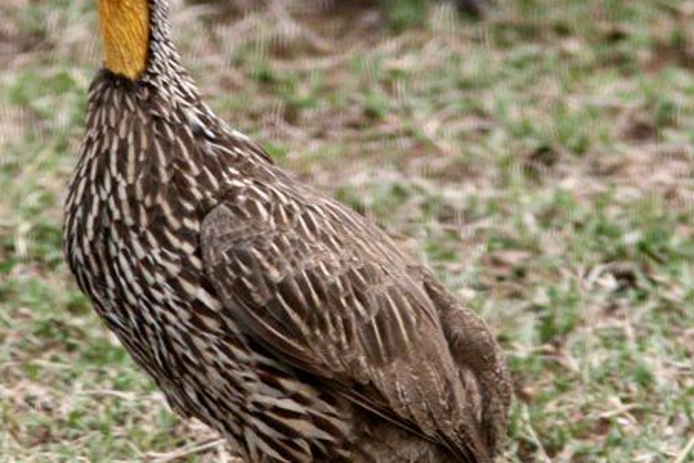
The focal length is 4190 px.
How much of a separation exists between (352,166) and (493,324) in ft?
5.92

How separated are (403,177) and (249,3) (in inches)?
94.9

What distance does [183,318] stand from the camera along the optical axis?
875 centimetres

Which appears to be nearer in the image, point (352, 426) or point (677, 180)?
point (352, 426)

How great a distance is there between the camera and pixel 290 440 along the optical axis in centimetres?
881

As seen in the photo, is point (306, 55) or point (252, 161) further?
point (306, 55)

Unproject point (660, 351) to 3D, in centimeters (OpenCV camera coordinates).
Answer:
(86, 33, 1157)

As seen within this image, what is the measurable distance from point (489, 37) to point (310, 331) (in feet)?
21.5

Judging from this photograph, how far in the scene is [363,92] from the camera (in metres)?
14.4

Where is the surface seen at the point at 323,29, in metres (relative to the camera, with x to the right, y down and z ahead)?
(-0.09, -0.74, 15.41)

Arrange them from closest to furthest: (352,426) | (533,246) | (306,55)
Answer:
(352,426) → (533,246) → (306,55)

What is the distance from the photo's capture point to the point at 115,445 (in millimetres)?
10716

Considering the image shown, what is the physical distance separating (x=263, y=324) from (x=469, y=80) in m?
5.95

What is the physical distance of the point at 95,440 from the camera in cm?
1075

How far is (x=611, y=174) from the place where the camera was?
13.5 metres

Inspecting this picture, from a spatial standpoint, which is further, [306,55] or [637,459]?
[306,55]

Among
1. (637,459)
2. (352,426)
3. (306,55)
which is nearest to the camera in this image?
(352,426)

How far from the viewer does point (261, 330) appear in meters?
8.67

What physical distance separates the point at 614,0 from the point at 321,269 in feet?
22.5

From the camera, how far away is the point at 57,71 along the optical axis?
14282 millimetres

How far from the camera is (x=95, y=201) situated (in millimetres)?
9047

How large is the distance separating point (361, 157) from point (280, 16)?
6.28 ft

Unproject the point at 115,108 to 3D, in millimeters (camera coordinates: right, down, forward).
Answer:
(-513, -274, 9302)
